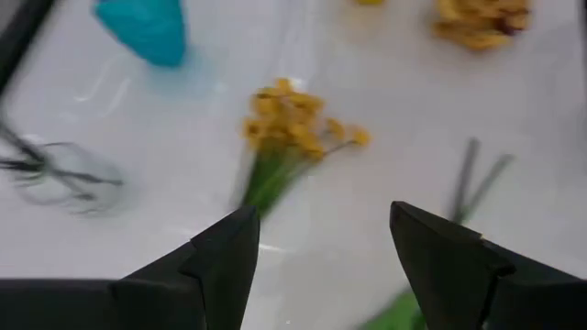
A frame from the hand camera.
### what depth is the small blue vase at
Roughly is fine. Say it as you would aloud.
Two hundred ninety-seven millimetres

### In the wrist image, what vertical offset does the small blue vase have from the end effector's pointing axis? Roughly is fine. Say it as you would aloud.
Ninety-two millimetres up

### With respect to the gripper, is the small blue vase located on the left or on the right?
Left

